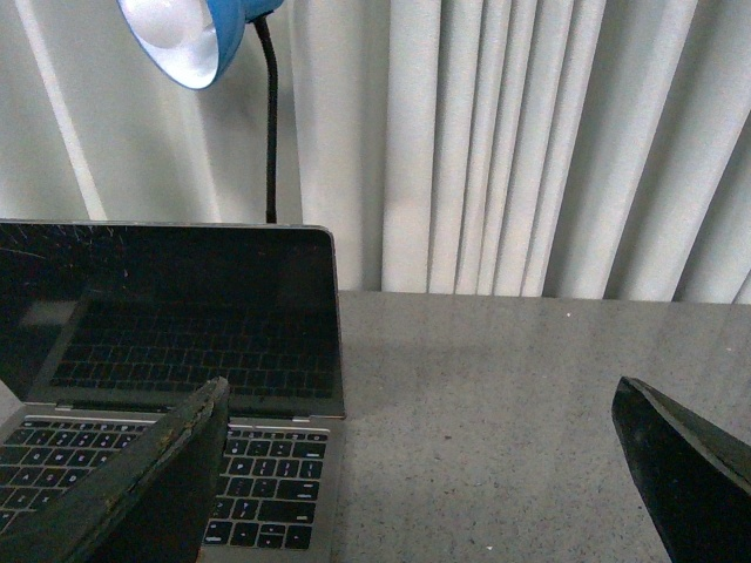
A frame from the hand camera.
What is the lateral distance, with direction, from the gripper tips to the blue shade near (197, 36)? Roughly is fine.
Best guess: 14 centimetres to the left.
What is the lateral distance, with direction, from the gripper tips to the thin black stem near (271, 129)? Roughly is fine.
Best guess: 11 centimetres to the left.
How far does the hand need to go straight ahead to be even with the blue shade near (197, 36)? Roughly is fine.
32 centimetres in the pointing direction.
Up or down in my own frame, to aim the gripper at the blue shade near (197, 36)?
Move up.
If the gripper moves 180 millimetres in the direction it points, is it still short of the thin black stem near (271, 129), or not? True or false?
True.
